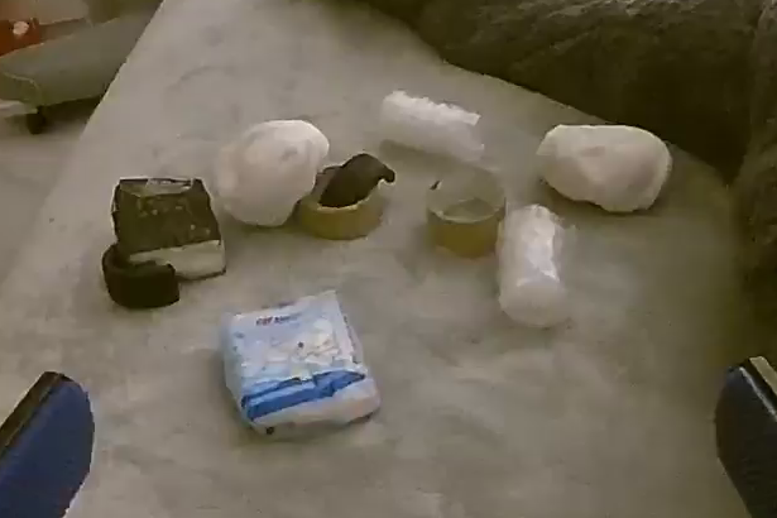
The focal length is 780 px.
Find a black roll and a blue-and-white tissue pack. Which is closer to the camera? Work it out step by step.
Black roll: pixel (139, 282), depth ~ 37.1 cm
Blue-and-white tissue pack: pixel (297, 364), depth ~ 30.8 cm
Depths: 30.8 < 37.1
Closer to the camera: blue-and-white tissue pack
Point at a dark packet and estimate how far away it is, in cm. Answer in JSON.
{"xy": [166, 224], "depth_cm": 39.7}
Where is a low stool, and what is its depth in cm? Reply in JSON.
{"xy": [61, 57], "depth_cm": 155.8}
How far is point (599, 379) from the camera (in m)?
0.313
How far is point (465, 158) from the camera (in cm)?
46.9
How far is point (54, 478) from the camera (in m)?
0.092
